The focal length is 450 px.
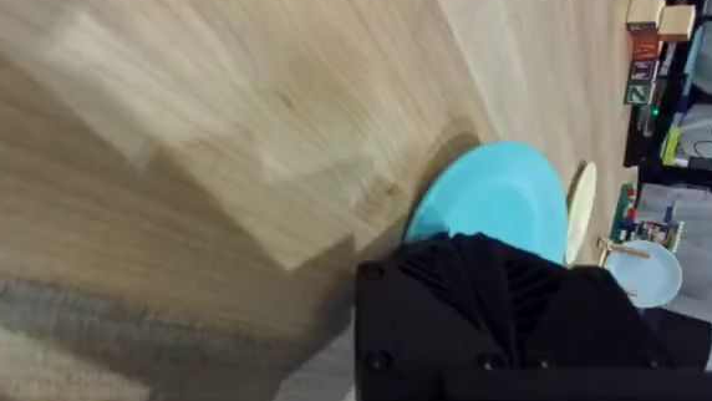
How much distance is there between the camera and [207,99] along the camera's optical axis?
105mm

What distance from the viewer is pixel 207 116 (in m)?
0.106

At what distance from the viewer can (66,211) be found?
0.278ft

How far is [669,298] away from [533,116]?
0.645 metres

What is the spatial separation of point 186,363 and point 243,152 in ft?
0.184

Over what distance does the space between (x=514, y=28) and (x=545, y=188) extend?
0.091 meters

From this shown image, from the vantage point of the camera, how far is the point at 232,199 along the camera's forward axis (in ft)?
0.383

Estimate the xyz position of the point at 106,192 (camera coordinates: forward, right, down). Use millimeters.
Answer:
(90, -50, -2)

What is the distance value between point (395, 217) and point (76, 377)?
0.432 feet

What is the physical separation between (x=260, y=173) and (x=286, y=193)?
1.2 cm

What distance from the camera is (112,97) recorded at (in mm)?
88

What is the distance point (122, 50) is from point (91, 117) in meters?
0.014

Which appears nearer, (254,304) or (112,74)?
(112,74)

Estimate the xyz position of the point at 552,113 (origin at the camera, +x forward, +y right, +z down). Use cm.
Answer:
(35.5, 15.1, -6.6)

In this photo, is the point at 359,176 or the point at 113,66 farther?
the point at 359,176

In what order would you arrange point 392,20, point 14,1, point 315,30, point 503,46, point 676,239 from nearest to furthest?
point 14,1
point 315,30
point 392,20
point 503,46
point 676,239

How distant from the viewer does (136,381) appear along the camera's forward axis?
0.341 feet

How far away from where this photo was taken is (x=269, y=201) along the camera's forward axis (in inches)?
5.03

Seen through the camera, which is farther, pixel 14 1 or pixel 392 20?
pixel 392 20

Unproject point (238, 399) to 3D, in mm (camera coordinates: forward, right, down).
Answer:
(133, -35, 59)

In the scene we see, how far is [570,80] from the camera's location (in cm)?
38.0

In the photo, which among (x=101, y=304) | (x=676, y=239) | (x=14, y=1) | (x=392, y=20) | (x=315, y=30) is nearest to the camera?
(x=14, y=1)

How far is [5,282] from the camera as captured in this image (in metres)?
0.079
